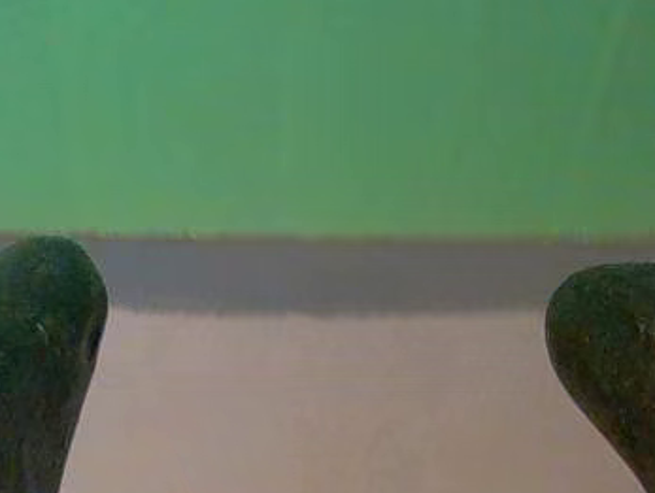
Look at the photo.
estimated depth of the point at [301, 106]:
11 in.
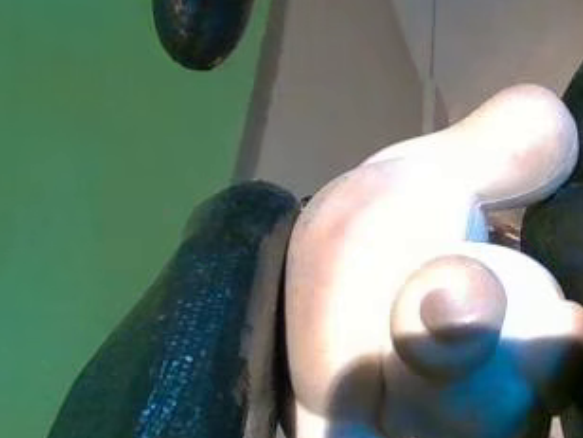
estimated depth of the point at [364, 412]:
3 in.
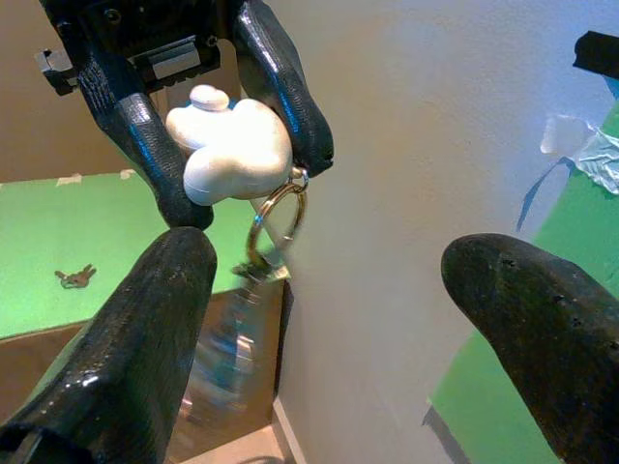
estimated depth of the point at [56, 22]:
5 in.
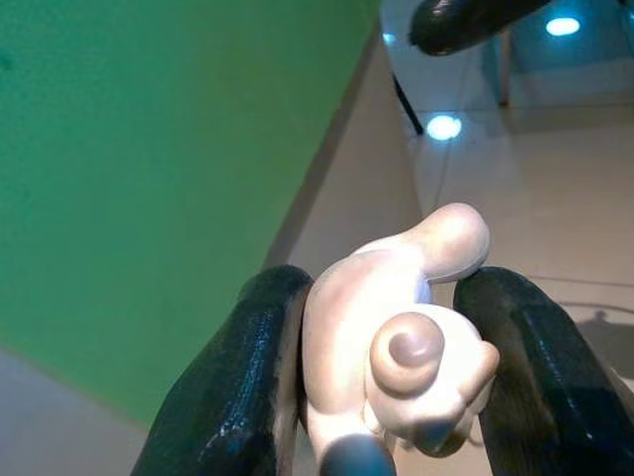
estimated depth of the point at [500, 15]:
5 in.
